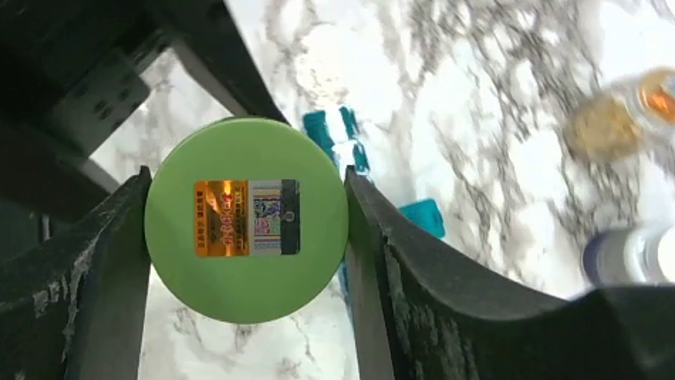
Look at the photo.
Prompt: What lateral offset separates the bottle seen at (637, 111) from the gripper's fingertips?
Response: right by 0.238 m

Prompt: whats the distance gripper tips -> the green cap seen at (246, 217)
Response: 0.018 m

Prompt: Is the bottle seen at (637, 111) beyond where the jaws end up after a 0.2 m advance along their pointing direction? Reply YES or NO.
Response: NO

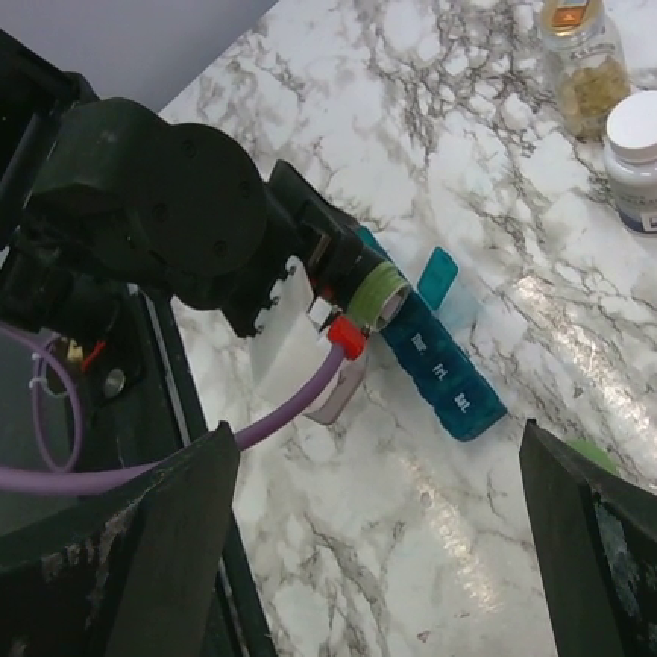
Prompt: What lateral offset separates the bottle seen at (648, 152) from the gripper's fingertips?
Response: right by 0.142 m

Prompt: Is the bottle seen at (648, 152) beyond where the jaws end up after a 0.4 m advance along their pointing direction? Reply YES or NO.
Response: NO

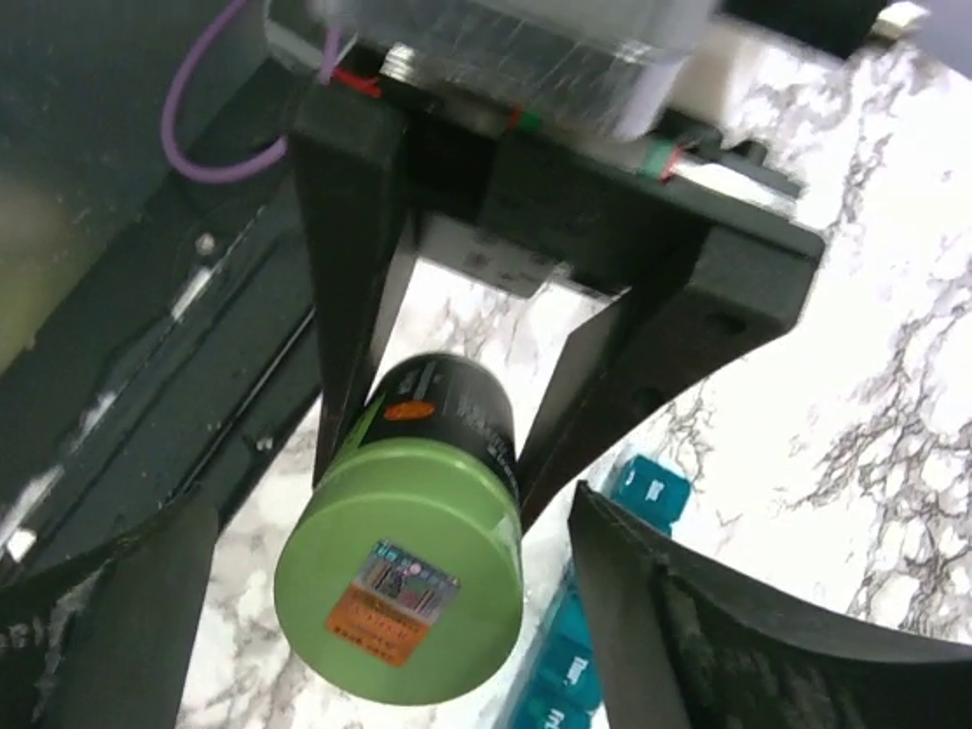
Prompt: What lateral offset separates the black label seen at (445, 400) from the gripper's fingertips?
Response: right by 0.013 m

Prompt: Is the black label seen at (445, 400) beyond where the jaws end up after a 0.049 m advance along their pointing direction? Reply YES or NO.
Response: NO

